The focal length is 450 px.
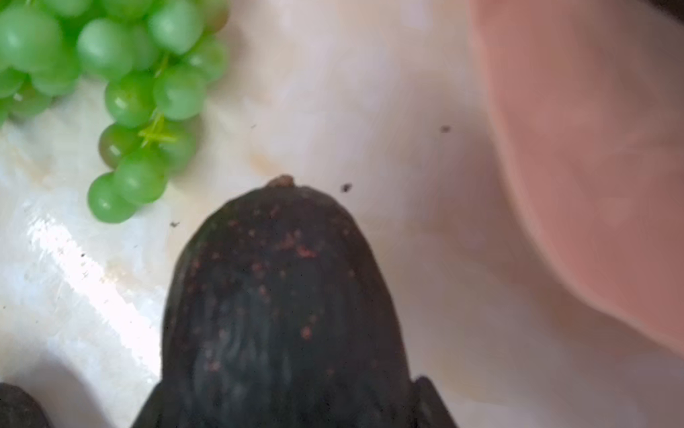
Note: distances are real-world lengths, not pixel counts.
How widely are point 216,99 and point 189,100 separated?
0.102 ft

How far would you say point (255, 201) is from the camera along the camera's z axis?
78 mm

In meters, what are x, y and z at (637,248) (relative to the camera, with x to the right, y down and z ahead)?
(0.088, 0.008, 0.152)

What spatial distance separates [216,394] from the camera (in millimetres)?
65

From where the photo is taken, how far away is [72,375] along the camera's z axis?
0.18m

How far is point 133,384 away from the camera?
182 millimetres

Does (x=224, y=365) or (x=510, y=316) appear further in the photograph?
(x=510, y=316)

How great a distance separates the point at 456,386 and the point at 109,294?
0.458 ft

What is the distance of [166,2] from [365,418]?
0.423ft

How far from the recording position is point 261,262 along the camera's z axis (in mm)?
69

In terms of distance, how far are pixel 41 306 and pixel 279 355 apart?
162 mm

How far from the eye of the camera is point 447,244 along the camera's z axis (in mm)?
186

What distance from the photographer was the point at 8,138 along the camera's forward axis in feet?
0.57

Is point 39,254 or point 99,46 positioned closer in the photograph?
point 99,46

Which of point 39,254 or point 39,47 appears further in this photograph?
point 39,254

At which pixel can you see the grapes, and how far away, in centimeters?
[38,25], 11.5 centimeters

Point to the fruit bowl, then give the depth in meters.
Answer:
[626, 178], 0.167 meters

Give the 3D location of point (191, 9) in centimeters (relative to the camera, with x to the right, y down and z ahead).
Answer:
(-5.1, -6.4, 14.0)

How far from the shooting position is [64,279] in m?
0.18
